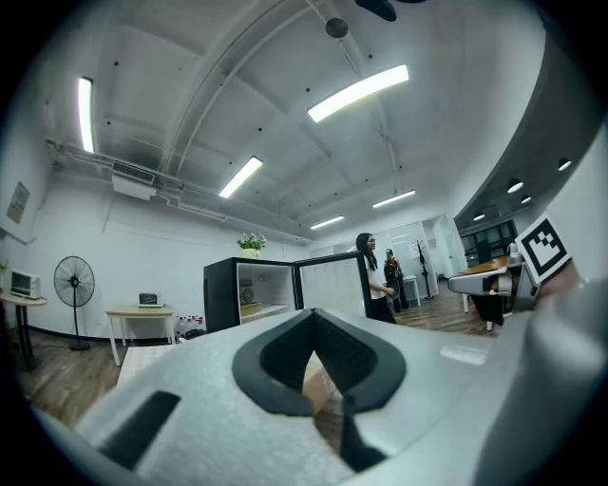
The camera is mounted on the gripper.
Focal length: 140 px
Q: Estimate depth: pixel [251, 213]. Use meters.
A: 3.23 metres
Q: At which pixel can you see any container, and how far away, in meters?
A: [250, 308], 0.65 metres
